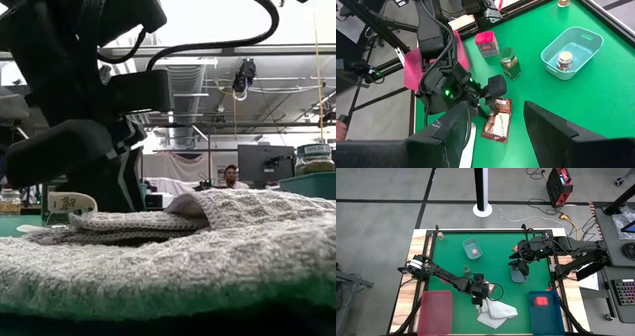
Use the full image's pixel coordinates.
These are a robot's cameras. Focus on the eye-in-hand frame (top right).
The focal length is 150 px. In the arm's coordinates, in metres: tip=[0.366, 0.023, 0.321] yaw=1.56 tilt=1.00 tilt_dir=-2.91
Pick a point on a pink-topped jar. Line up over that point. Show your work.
Pink-topped jar: at (487, 45)
Spot straight below the gripper: (536, 161)
Error right in the picture ≈ -0.095 m
Error up in the picture ≈ 0.360 m
Picture right, in the arm's axes = (cos(yaw), sin(yaw)) = (cos(1.56), sin(1.56)) = (0.011, 1.000)
Picture up, in the arm's axes = (-sin(yaw), cos(yaw)) = (-1.000, 0.011)
Move = error right * picture right + error up * picture up = -0.095 * (0.011, 1.000) + 0.360 * (-1.000, 0.011) = (-0.361, -0.091) m
Target = tip + move = (0.366, 0.023) + (-0.361, -0.091) = (0.005, -0.068) m
Distance to move = sqrt((-0.361)^2 + (-0.091)^2) = 0.372 m
Already lined up (within 0.02 m)? 0.372 >= 0.02, so no
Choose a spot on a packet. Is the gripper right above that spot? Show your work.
Packet: at (497, 122)
Spot straight below the gripper: (536, 161)
Error right in the picture ≈ -0.091 m
Error up in the picture ≈ 0.103 m
Picture right, in the arm's axes = (cos(yaw), sin(yaw)) = (cos(1.56), sin(1.56)) = (0.011, 1.000)
Picture up, in the arm's axes = (-sin(yaw), cos(yaw)) = (-1.000, 0.011)
Move = error right * picture right + error up * picture up = -0.091 * (0.011, 1.000) + 0.103 * (-1.000, 0.011) = (-0.104, -0.090) m
Target = tip + move = (0.366, 0.023) + (-0.104, -0.090) = (0.262, -0.067) m
Distance to move = sqrt((-0.104)^2 + (-0.090)^2) = 0.138 m
Lined up (within 0.02 m)? 0.138 >= 0.02, so no
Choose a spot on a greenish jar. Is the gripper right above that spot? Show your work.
Greenish jar: at (509, 63)
Spot straight below the gripper: (536, 161)
Error right in the picture ≈ -0.023 m
Error up in the picture ≈ 0.238 m
Picture right, in the arm's axes = (cos(yaw), sin(yaw)) = (cos(1.56), sin(1.56)) = (0.011, 1.000)
Picture up, in the arm's axes = (-sin(yaw), cos(yaw)) = (-1.000, 0.011)
Move = error right * picture right + error up * picture up = -0.023 * (0.011, 1.000) + 0.238 * (-1.000, 0.011) = (-0.238, -0.020) m
Target = tip + move = (0.366, 0.023) + (-0.238, -0.020) = (0.128, 0.003) m
Distance to move = sqrt((-0.238)^2 + (-0.020)^2) = 0.239 m
Lined up (within 0.02 m)? 0.239 >= 0.02, so no
